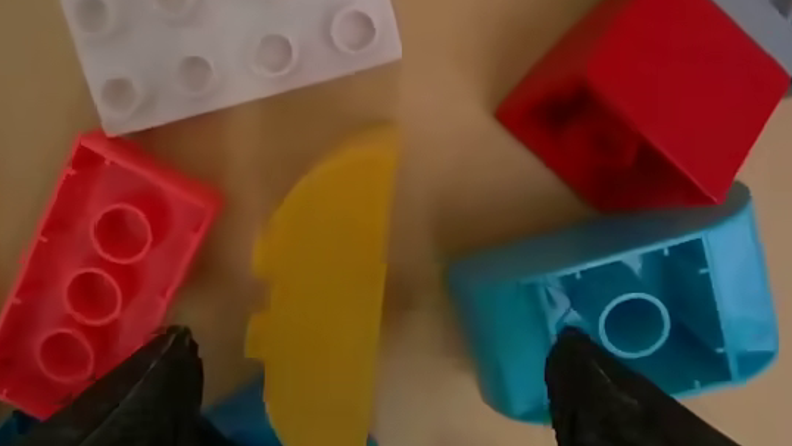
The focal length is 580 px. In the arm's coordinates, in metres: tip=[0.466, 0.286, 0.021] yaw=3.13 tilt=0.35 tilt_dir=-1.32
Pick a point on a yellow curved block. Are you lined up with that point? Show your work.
Yellow curved block: pixel (333, 295)
Going straight down, the gripper lands at: (374, 338)
Offset right in the picture ≈ -0.007 m
Offset up in the picture ≈ 0.008 m
Picture right, in the arm's axes = (cos(yaw), sin(yaw)) = (cos(3.13), sin(3.13)) = (-1.000, 0.012)
Picture up, in the arm's axes = (-sin(yaw), cos(yaw)) = (-0.012, -1.000)
Move = offset right × picture right + offset up × picture up = -0.007 × (-1.000, 0.012) + 0.008 × (-0.012, -1.000) = (0.007, -0.008) m
Target = tip + move = (0.466, 0.286) + (0.007, -0.008) = (0.473, 0.278) m
Distance to move = √(0.007² + (-0.008)²) = 0.011 m
Lined up (within 0.02 m)? 0.011 < 0.02, so yes
